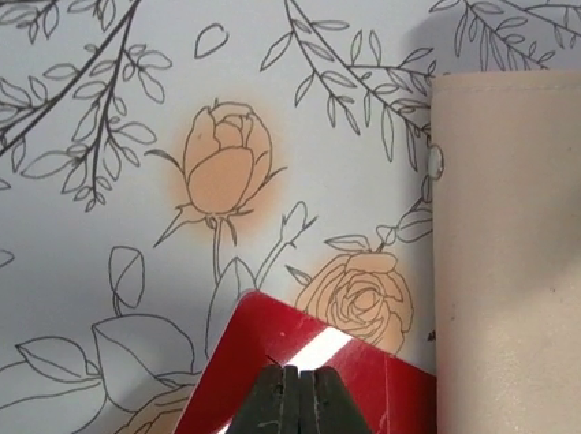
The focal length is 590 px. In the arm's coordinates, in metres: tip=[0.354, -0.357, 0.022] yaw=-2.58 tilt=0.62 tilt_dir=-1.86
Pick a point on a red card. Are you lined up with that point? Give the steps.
Red card: at (272, 332)
Going straight down, the gripper lands at: (269, 374)
Offset right in the picture ≈ 0.000 m
Offset up in the picture ≈ 0.008 m
Picture right, in the arm's axes = (cos(yaw), sin(yaw)) = (cos(-2.58), sin(-2.58)) = (-0.846, -0.533)
Picture up, in the arm's axes = (-sin(yaw), cos(yaw)) = (0.533, -0.846)
Move = offset right · picture right + offset up · picture up = 0.000 · (-0.846, -0.533) + 0.008 · (0.533, -0.846) = (0.004, -0.007) m
Goal = tip + move = (0.354, -0.357) + (0.004, -0.007) = (0.358, -0.364) m
Length of the move = √(0.004² + (-0.007)²) = 0.008 m
Lined up (within 0.02 m)? 0.008 < 0.02, so yes
